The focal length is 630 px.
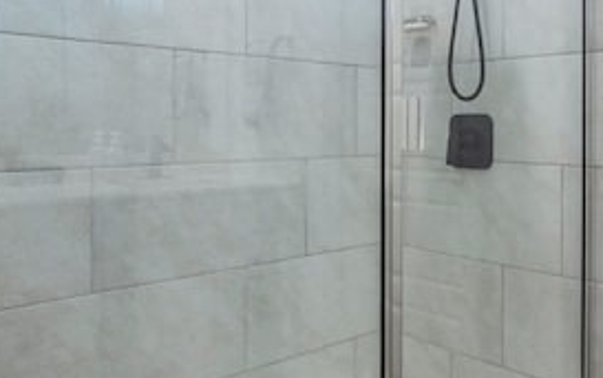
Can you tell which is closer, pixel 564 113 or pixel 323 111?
pixel 564 113

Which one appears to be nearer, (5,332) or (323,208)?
(5,332)

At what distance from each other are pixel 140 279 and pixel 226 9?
2.36 ft

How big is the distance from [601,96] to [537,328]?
659 millimetres

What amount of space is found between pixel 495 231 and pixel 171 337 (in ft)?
2.94

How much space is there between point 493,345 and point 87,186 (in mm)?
1116

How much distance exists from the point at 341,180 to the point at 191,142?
48 cm

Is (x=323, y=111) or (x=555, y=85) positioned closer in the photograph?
(x=555, y=85)

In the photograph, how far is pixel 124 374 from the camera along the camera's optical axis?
1642mm

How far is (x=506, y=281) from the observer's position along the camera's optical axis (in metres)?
1.68

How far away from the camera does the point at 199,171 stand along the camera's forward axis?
1.72 metres

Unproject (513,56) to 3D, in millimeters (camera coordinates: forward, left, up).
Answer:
(1648, -587, 369)

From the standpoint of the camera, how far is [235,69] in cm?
176

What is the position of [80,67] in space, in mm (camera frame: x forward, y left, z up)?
(1546, 468, 271)

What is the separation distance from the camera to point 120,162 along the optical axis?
1.62 meters

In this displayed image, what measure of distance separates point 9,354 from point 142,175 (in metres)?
0.47

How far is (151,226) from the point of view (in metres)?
1.67

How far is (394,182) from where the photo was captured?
134cm

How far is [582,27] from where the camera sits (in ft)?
5.09

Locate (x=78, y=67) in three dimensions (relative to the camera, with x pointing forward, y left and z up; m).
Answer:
(1.54, 0.47, 0.27)

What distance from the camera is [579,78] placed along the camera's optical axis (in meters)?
1.56
